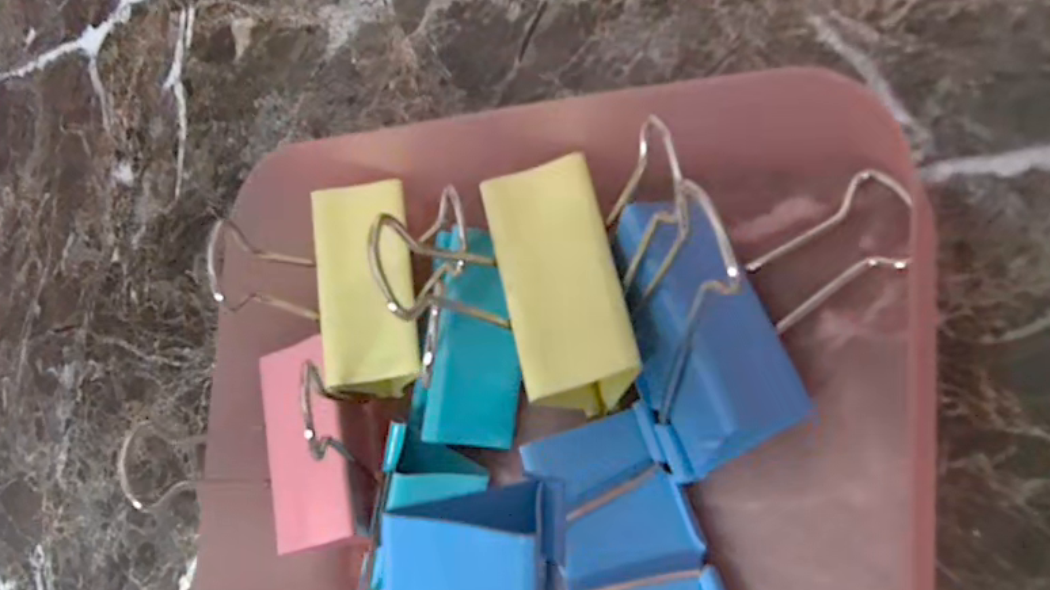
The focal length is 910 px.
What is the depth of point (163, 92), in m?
0.358
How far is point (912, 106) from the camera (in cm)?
19.2
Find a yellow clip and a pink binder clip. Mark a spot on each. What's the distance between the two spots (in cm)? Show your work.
Yellow clip: pixel (548, 236), depth: about 20.2 cm
Pink binder clip: pixel (314, 429), depth: about 23.7 cm
Offset across the image: about 7.6 cm
Depth offset = 23.7 - 20.2 = 3.5 cm
Straight-line distance = sqrt(offset across the image^2 + depth offset^2) = sqrt(7.6^2 + 3.5^2) = 8.4 cm
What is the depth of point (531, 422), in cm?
23.3
